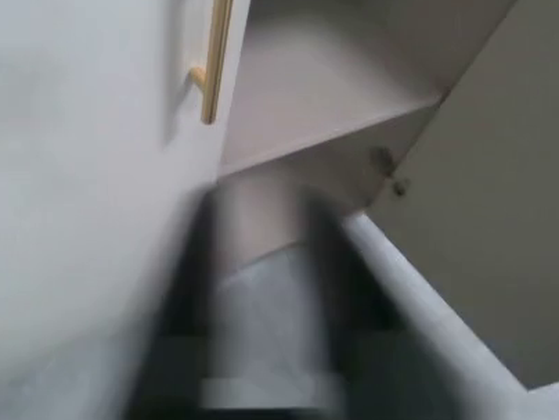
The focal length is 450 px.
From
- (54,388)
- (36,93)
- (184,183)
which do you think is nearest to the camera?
(36,93)

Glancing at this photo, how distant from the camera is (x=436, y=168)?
774mm

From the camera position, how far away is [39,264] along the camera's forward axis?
41.0cm

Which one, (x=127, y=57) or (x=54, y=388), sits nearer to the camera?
(x=127, y=57)

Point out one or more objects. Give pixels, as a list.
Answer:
- brass handle (213, 46)

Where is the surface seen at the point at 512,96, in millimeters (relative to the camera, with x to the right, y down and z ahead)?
(306, -150, 633)

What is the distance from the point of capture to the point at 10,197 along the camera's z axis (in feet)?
1.02

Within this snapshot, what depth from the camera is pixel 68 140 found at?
0.988ft

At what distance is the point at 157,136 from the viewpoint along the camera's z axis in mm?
357

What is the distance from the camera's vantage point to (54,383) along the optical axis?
2.298ft

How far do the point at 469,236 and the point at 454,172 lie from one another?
11.5 centimetres

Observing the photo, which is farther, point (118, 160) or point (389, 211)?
point (389, 211)

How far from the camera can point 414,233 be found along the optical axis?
34.62 inches

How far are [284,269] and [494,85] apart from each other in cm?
49.4

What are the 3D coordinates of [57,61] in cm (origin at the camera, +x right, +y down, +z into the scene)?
(-12.9, -8.7, 25.1)

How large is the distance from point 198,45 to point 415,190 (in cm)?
60.4

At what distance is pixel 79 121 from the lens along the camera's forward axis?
0.963ft

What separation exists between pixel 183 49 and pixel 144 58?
0.03 metres
